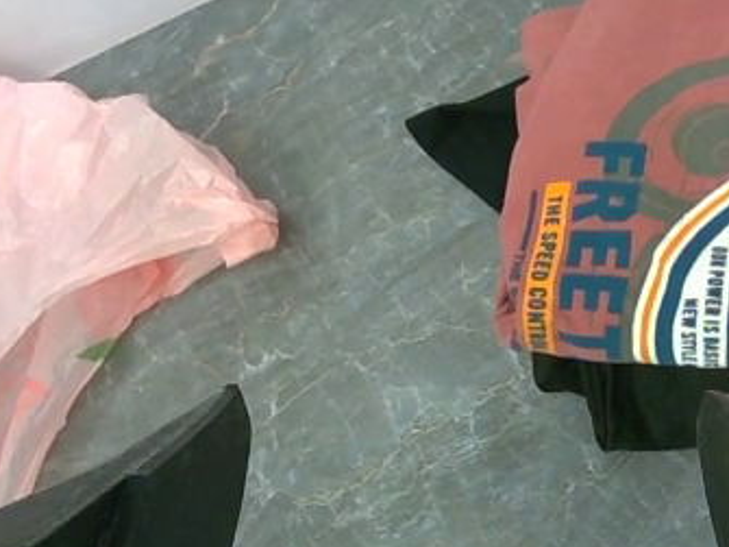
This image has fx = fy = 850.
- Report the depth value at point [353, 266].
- 483 millimeters
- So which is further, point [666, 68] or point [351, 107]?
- Point [351, 107]
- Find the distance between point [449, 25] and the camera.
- 526 millimeters
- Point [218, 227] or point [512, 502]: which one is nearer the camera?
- Point [512, 502]
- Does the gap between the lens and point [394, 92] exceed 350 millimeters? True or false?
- True
